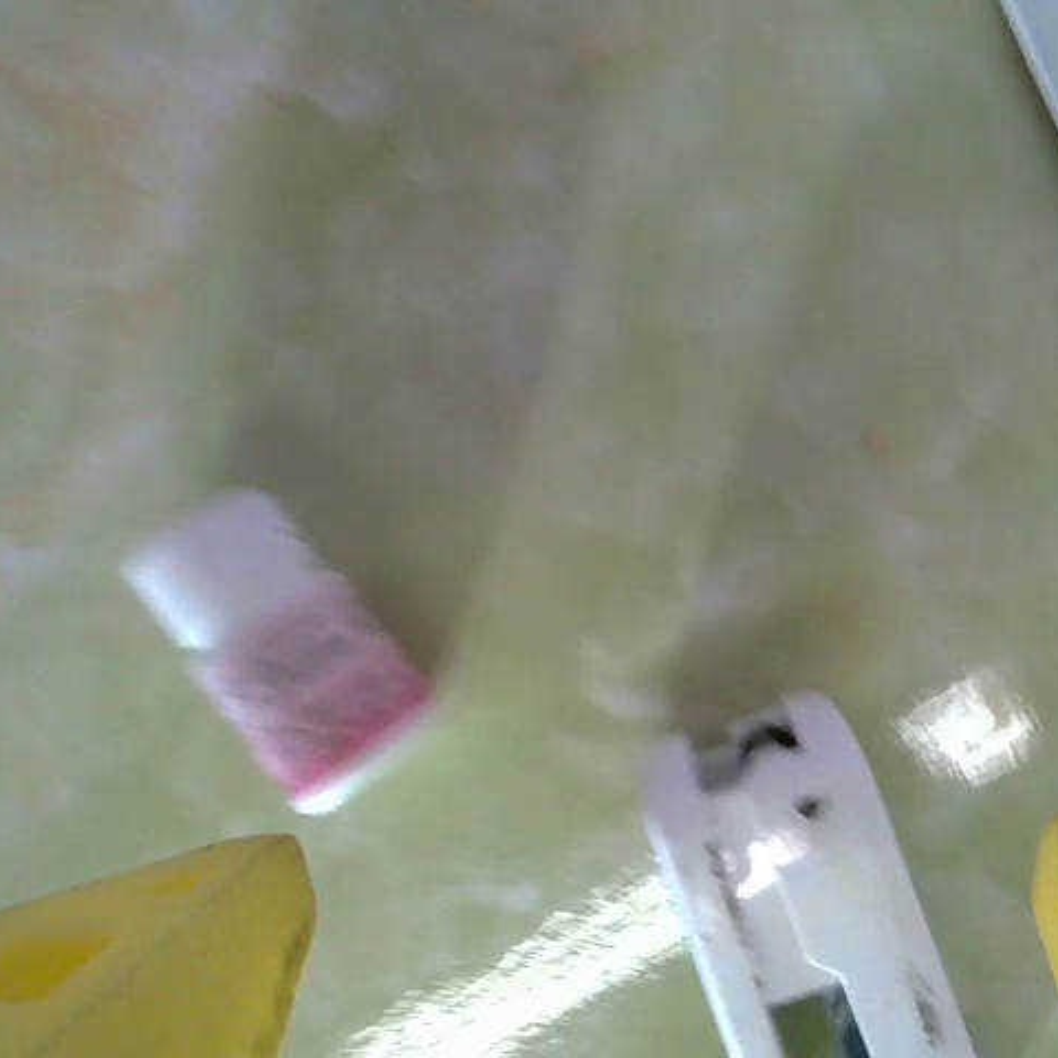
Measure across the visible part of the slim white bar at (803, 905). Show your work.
True size ≈ 3.7 cm
Edges: (690, 946), (908, 868)
Apparent size = √((908 - 690)² + (946 - 868)²) = 232 px
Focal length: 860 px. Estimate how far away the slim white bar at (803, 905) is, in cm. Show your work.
Depth = focal length · true size / apparent size = 860 · 3.7 / 232 = 13.7 cm
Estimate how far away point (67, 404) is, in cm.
15.9
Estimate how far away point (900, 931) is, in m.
0.136
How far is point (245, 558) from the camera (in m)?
0.139
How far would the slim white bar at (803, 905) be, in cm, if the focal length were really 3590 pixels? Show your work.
Depth = focal length · true size / apparent size = 3590 · 3.7 / 232 = 57.3 cm
